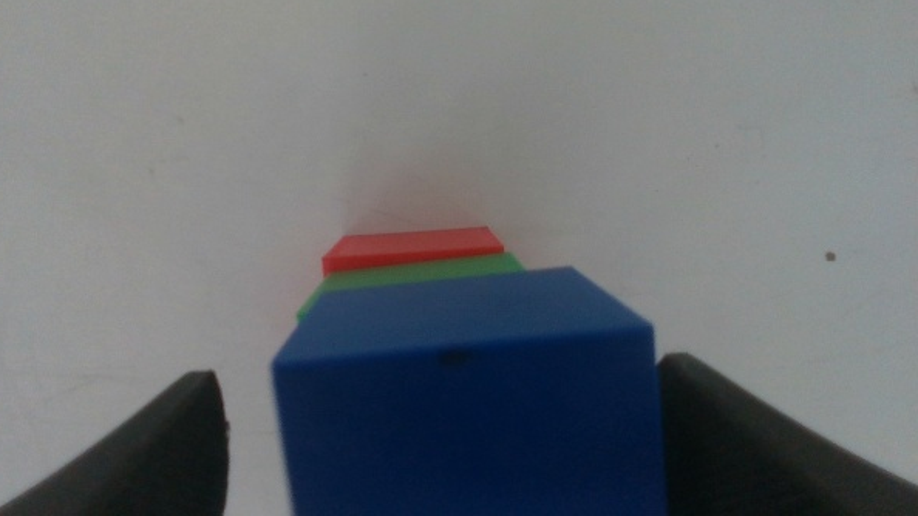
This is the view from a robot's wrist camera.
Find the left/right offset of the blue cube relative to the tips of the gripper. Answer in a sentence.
The arm's lateral step to align the jaws with the blue cube is 0.2 cm right.
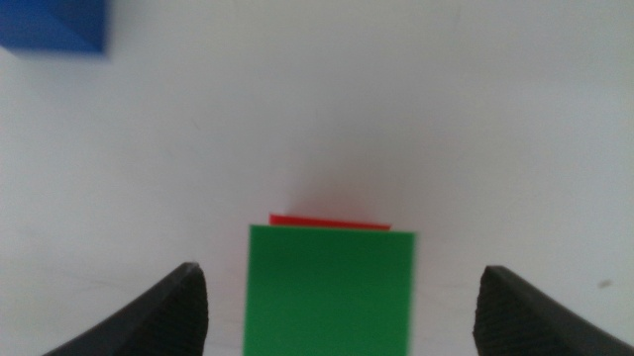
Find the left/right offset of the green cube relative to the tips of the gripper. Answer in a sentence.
The arm's lateral step to align the jaws with the green cube is 0.2 cm left.
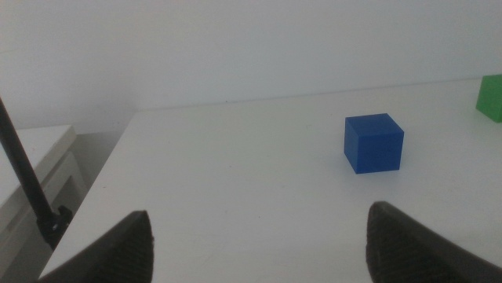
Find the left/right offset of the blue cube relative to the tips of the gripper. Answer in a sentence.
The arm's lateral step to align the jaws with the blue cube is 12.8 cm right.
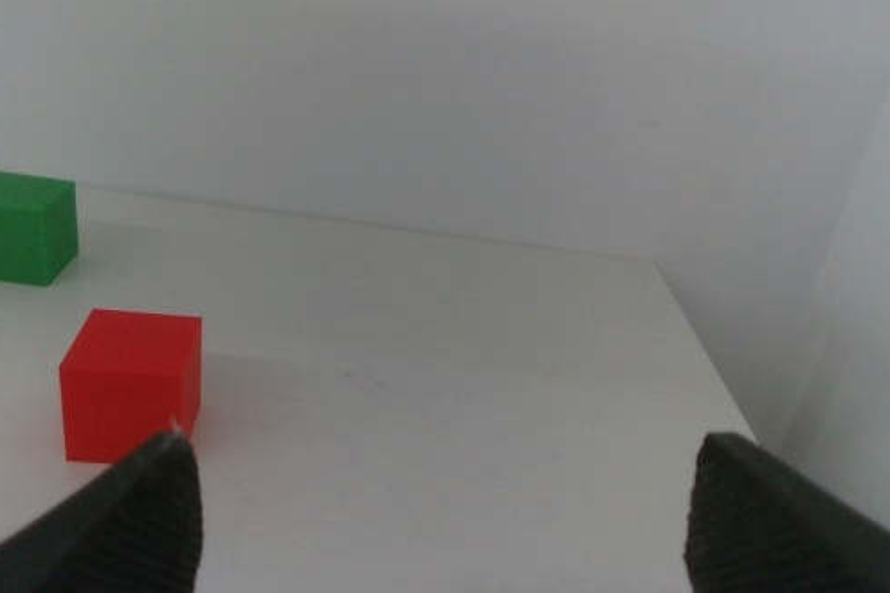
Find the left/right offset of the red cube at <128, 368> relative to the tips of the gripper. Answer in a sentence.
The arm's lateral step to align the jaws with the red cube at <128, 368> is 12.5 cm left.
